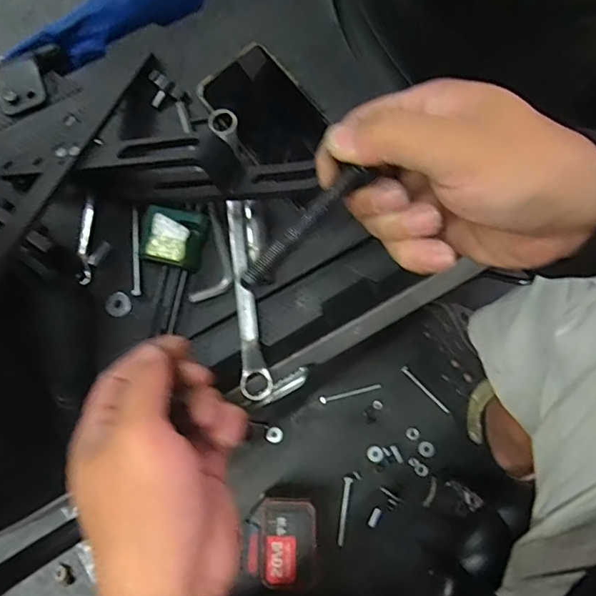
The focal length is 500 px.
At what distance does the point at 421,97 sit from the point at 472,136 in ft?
0.139

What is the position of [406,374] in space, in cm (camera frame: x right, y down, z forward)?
(16.9, 11.8, 77.7)

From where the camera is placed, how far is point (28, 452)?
1.295ft

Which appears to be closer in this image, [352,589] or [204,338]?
[204,338]

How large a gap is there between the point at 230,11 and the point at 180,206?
0.226m

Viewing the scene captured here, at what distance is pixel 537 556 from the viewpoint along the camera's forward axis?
0.442m

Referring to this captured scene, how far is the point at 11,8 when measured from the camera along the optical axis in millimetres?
955

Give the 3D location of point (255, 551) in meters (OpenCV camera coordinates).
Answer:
(-0.056, 0.333, 0.656)

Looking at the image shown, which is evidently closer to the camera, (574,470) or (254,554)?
(574,470)

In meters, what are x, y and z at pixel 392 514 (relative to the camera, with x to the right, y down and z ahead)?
(0.136, 0.310, 0.717)

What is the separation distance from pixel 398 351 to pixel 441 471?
183 mm

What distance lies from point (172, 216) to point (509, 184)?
0.301 m

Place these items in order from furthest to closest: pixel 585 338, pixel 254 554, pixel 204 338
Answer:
1. pixel 254 554
2. pixel 204 338
3. pixel 585 338

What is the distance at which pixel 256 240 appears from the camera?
446 mm

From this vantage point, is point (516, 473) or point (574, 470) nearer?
point (574, 470)

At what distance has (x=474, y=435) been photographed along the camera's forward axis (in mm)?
695

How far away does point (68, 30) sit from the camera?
0.564 meters

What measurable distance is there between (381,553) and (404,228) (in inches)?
23.67

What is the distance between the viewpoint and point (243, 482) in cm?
73.5

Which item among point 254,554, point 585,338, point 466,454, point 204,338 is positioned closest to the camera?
point 585,338

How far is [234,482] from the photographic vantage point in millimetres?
730

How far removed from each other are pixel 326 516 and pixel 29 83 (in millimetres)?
658

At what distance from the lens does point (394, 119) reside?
0.218m
